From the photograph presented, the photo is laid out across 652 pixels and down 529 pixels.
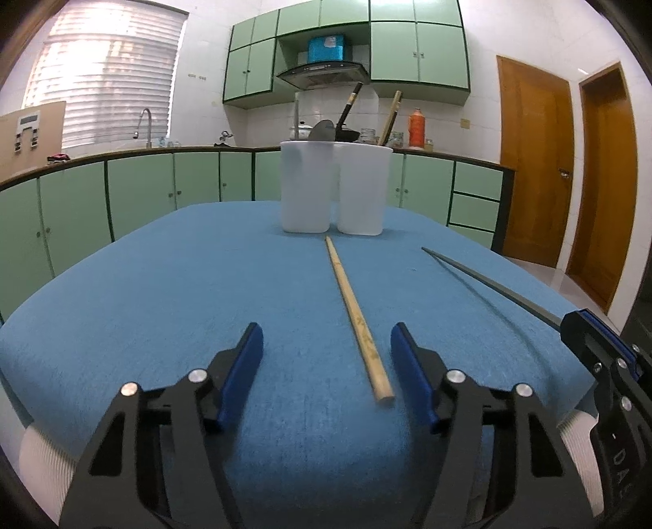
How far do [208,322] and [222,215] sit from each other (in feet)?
1.16

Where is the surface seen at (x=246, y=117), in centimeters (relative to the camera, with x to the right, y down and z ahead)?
(-96.1, -178.5, 247.3)

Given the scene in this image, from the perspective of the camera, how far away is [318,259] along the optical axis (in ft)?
0.80

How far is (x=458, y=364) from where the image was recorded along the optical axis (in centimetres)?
11.2

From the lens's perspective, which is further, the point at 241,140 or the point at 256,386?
the point at 241,140

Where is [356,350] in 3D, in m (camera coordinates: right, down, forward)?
(0.015, 0.042, 0.125)

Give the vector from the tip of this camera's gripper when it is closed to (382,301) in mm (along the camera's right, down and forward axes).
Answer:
(39, -12, 42)

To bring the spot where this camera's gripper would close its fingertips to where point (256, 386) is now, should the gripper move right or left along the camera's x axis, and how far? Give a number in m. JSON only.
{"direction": "left", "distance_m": 0.031}

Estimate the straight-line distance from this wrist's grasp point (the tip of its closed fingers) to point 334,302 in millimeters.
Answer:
41

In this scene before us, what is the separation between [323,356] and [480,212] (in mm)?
1851

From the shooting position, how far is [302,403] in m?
0.09

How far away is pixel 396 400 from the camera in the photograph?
0.09 meters

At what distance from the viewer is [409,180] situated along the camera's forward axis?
5.446ft

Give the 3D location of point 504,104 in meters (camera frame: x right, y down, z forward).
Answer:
(1.651, -1.527, 1.519)

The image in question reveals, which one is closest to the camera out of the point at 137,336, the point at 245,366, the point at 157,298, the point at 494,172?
the point at 245,366

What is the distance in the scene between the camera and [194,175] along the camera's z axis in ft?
4.87

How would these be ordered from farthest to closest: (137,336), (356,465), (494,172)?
(494,172), (137,336), (356,465)

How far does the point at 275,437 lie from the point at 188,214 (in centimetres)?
49.7

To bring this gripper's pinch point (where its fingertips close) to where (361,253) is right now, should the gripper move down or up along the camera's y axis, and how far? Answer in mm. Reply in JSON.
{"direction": "up", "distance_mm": 51}

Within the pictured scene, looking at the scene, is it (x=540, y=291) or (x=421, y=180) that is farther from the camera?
(x=421, y=180)

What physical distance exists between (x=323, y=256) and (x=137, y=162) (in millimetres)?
1471

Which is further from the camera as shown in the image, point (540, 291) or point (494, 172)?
point (494, 172)

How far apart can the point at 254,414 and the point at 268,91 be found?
254.0 centimetres

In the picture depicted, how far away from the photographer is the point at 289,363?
11.3 cm

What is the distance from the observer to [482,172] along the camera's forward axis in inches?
56.39

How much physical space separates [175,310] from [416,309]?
163 millimetres

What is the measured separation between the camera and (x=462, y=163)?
4.812ft
